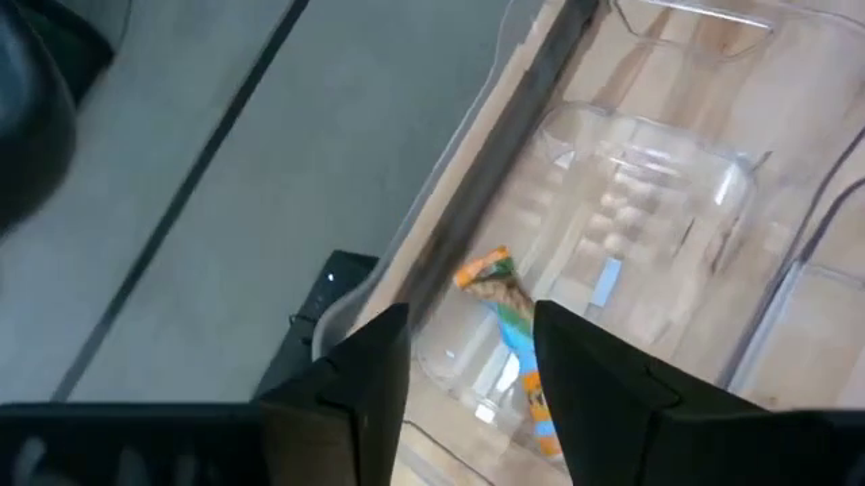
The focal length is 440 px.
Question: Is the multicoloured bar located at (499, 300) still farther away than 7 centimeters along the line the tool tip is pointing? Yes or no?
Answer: Yes.

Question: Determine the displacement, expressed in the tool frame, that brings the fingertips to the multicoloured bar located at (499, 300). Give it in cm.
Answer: 2.8 centimeters right / 6.7 centimeters down / 14.4 centimeters forward.

